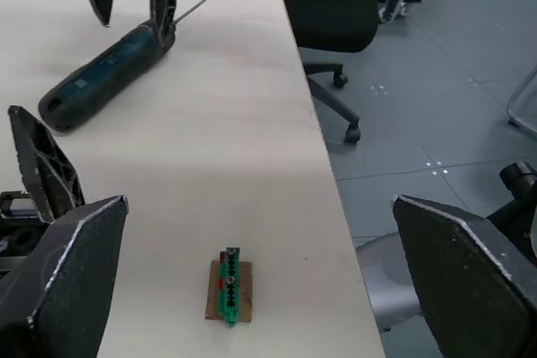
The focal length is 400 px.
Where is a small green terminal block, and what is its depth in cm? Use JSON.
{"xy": [229, 259], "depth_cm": 24.6}
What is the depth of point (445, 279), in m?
0.077
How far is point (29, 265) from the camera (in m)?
0.066
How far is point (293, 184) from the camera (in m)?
0.309
